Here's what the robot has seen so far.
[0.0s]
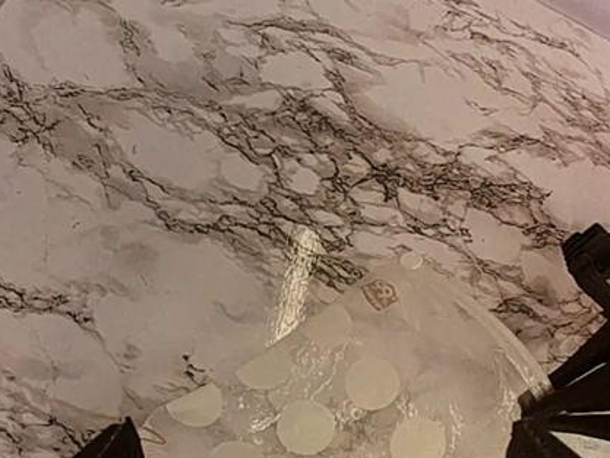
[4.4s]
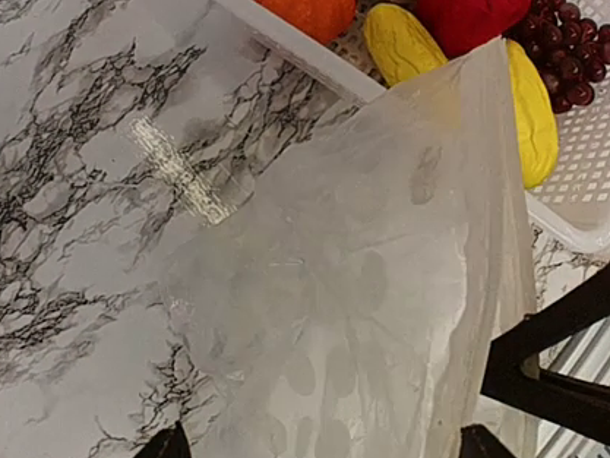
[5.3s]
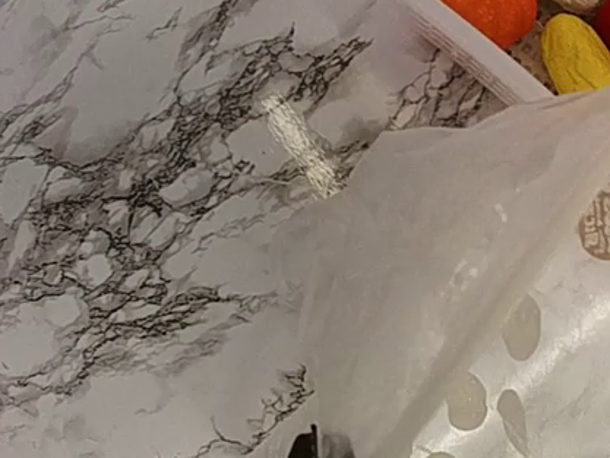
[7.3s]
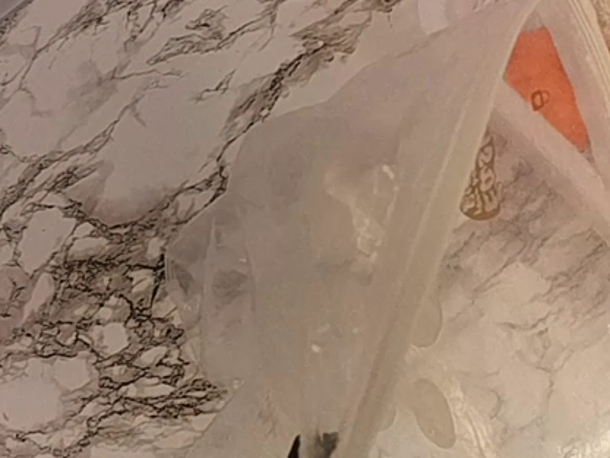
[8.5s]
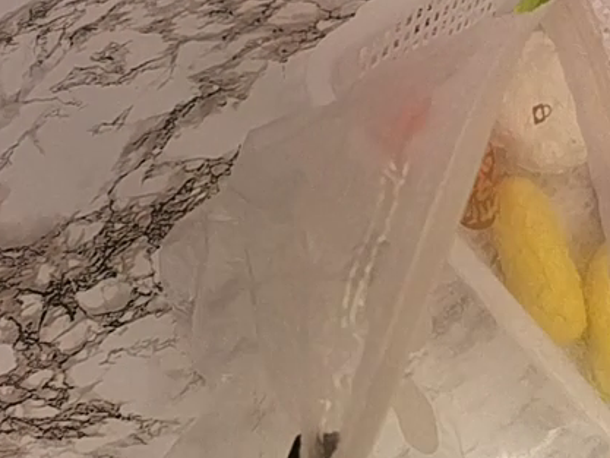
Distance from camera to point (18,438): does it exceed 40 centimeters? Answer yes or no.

No

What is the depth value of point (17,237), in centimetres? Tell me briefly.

31.6 centimeters or so.

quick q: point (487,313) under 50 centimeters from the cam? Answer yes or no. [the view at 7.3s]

Yes

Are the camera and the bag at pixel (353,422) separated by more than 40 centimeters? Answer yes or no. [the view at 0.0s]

No

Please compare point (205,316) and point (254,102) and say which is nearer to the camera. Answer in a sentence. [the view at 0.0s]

Point (205,316) is nearer the lens.

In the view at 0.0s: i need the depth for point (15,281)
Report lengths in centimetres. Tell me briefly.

27.7 centimeters or so.

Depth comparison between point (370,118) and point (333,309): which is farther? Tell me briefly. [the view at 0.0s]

point (370,118)

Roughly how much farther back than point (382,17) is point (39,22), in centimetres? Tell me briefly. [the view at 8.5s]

9.8 centimeters.

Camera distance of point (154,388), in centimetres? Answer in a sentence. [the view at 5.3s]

Its depth is about 32.9 centimeters.

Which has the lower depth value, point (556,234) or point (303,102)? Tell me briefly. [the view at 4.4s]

Point (556,234).

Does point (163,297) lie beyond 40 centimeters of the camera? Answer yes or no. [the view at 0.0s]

No

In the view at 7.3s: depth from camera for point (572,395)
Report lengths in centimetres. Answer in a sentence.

The camera is 26.3 centimeters from point (572,395).

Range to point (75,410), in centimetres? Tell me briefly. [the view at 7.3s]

Approximately 30.8 centimeters.

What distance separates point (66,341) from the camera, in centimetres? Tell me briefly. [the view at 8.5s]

30.1 centimeters from the camera.

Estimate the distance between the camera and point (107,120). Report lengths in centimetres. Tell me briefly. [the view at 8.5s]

34.5 centimeters or so.

